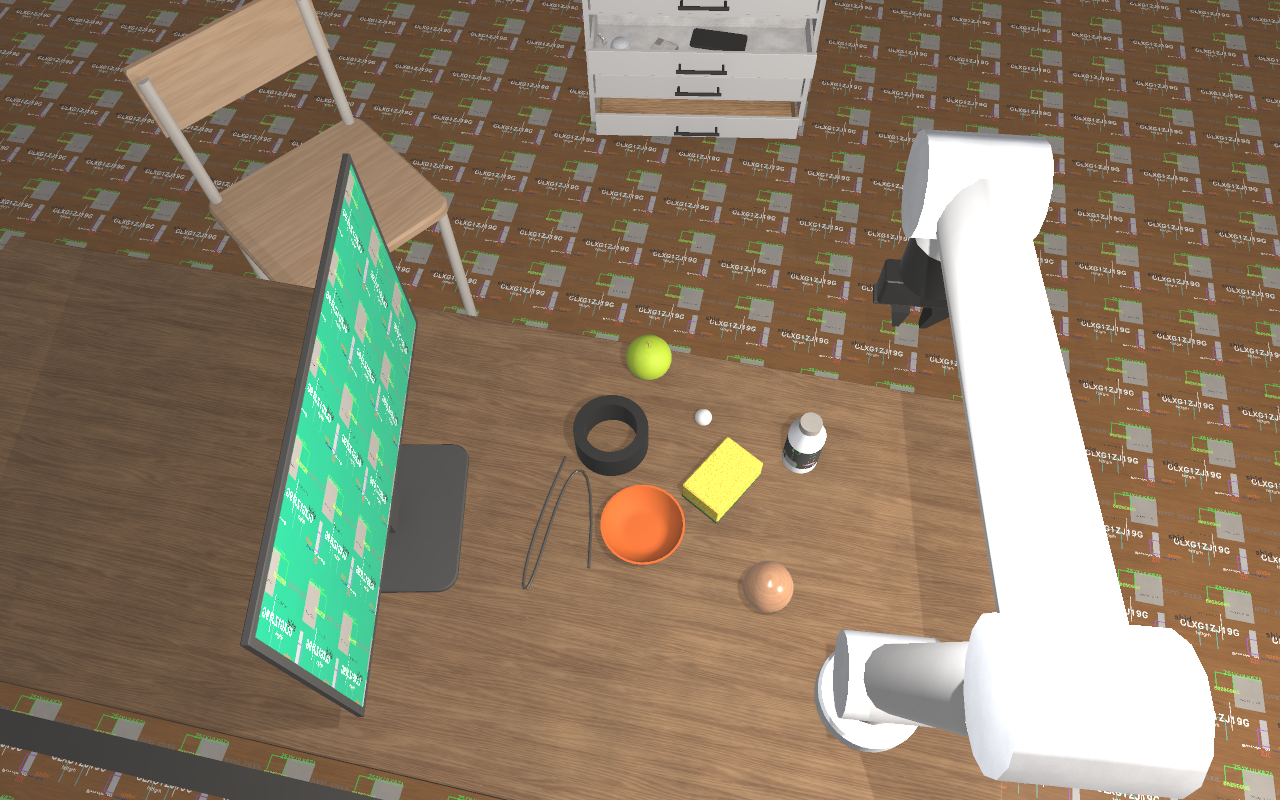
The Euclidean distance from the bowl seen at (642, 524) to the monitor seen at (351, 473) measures 41 centimeters.
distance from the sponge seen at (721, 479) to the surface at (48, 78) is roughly 301 centimeters
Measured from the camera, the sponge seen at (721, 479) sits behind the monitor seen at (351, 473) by 22 centimeters.
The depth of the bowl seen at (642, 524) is 125 centimeters.
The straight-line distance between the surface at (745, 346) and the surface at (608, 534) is 133 centimeters.
